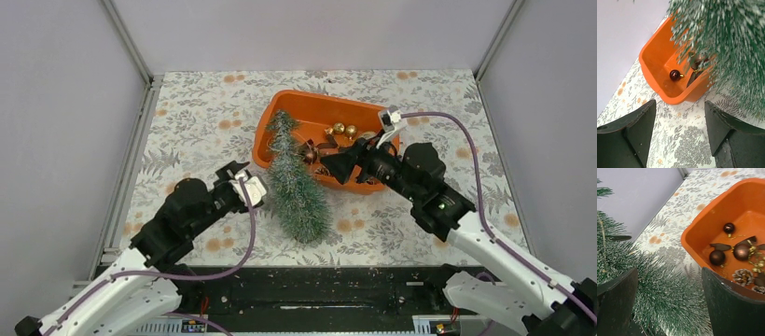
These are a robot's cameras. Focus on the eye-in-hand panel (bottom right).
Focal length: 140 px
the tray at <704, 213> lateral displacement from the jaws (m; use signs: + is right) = +0.105
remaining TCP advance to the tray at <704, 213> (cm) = 27.8
